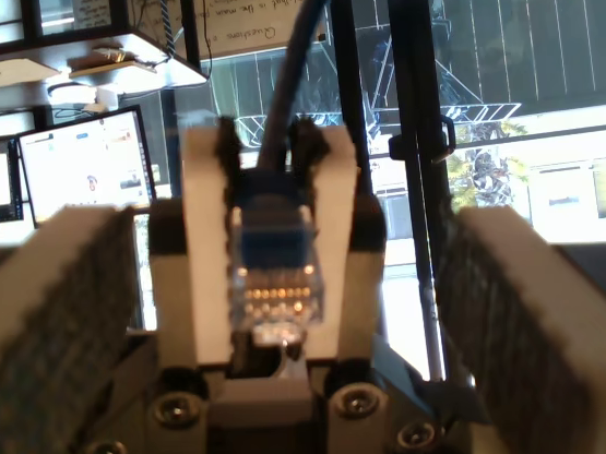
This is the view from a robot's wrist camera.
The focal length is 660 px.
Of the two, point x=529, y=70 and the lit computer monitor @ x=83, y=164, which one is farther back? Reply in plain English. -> Between point x=529, y=70 and the lit computer monitor @ x=83, y=164, the one lying at greater depth is point x=529, y=70.
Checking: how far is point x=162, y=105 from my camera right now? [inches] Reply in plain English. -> From the lens, point x=162, y=105 is about 95.7 in away.
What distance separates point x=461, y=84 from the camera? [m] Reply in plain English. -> Point x=461, y=84 lies at roughly 3.045 m from the camera.
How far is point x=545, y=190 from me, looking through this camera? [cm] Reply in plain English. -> Point x=545, y=190 appears at a camera distance of 311.6 cm.
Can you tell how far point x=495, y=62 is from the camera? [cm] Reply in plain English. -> From the lens, point x=495, y=62 is about 302.9 cm away.
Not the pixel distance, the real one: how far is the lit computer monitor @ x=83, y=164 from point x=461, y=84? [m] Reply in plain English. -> The segment joining the lit computer monitor @ x=83, y=164 and point x=461, y=84 has a length of 1.800 m.
